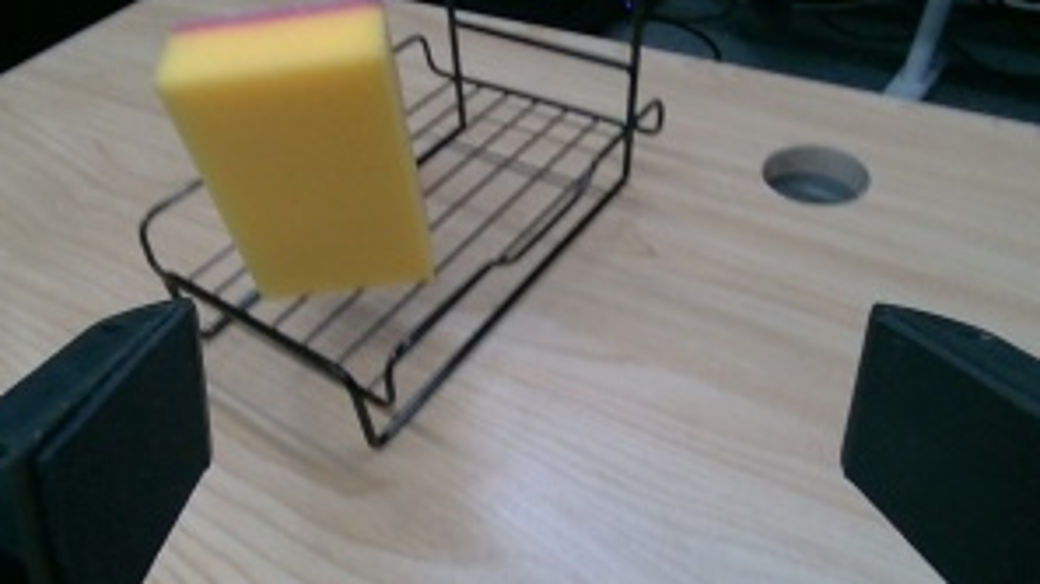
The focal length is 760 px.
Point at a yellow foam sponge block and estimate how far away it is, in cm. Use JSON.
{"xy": [278, 78], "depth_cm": 22.2}
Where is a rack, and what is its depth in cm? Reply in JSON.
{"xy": [523, 155], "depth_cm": 41.5}
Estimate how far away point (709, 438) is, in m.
0.277
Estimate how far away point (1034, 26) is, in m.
1.638
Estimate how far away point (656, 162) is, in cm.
39.6
